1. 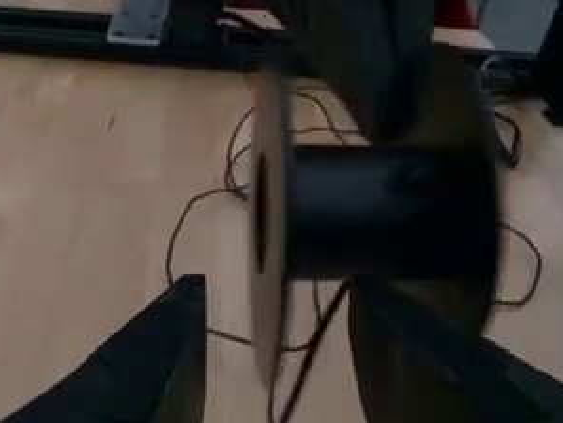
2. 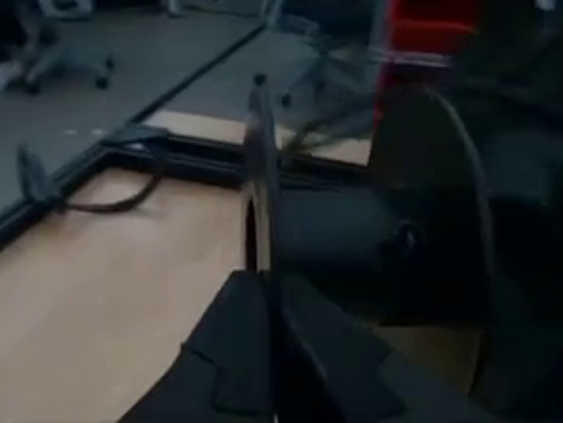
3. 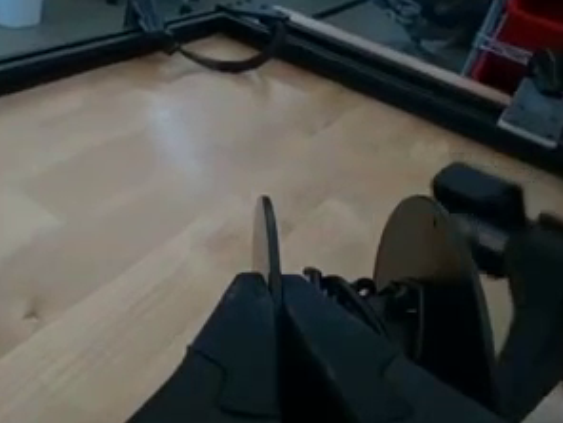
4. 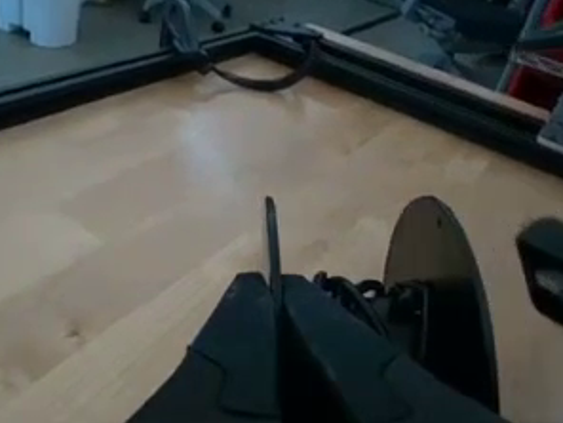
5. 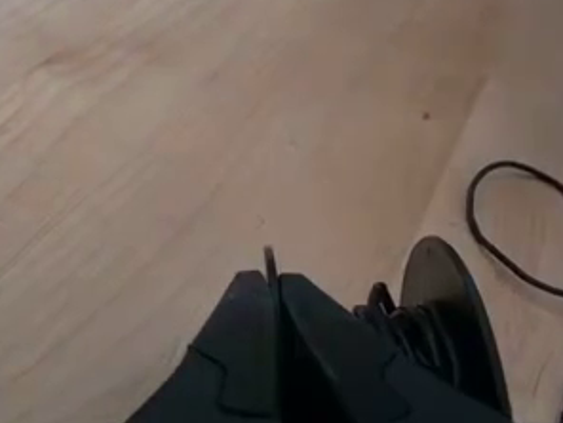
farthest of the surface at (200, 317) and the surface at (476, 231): the surface at (476, 231)
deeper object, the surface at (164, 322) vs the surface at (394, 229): the surface at (394, 229)
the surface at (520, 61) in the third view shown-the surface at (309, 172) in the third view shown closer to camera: the surface at (309, 172) in the third view shown
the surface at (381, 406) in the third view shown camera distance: 6.4 centimeters
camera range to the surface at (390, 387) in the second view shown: 6.8 centimeters
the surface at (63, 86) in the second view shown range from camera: 338.3 centimeters
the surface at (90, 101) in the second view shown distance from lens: 318.6 centimeters
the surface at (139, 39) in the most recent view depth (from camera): 21.3 centimeters
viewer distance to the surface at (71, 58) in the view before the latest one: 266.3 centimeters
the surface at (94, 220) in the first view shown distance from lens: 39.8 centimeters
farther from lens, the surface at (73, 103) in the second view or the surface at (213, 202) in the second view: the surface at (73, 103) in the second view
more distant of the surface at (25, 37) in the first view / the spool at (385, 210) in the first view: the surface at (25, 37) in the first view
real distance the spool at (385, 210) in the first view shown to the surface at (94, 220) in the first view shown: 31.3 centimeters
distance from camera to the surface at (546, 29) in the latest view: 33.9 centimeters
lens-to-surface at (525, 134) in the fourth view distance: 56.2 centimeters
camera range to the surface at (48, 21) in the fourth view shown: 267.2 centimeters
